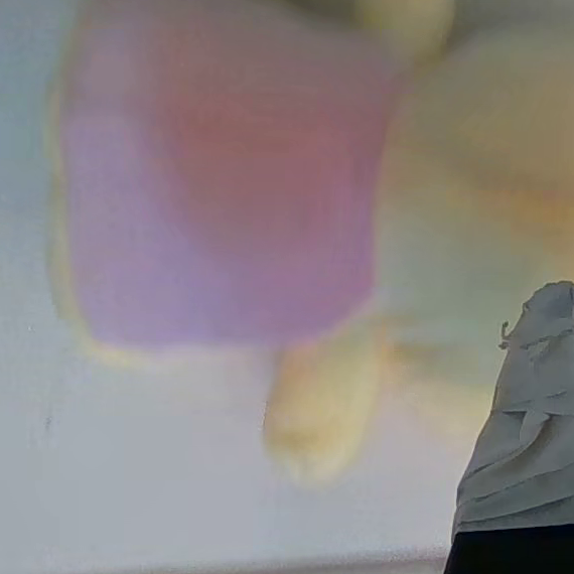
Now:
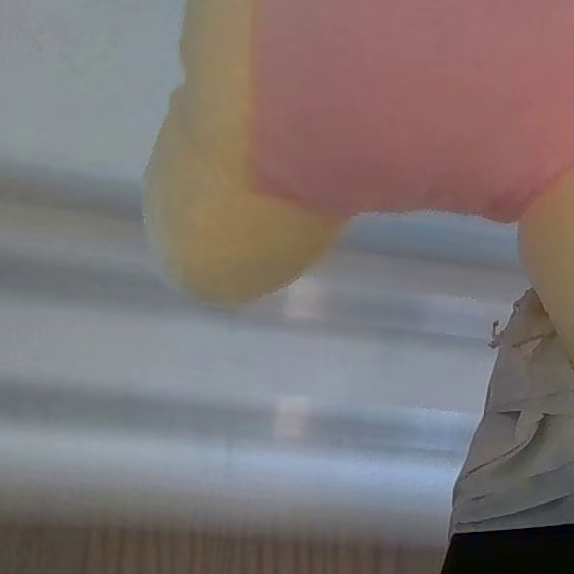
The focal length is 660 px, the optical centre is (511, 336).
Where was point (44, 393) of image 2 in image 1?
out of view
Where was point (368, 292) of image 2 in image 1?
out of view
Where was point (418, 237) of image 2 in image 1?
[294, 569]
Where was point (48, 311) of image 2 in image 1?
out of view
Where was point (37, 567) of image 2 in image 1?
out of view
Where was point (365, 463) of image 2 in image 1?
out of view
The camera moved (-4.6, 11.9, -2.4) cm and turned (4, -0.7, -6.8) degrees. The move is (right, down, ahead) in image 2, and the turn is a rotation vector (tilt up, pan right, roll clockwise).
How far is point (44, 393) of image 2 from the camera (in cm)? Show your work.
In image 1: out of view, so can't triangulate
Estimated depth: about 21.1 cm
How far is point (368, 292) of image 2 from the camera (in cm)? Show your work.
In image 1: out of view, so can't triangulate
Estimated depth: about 23.3 cm
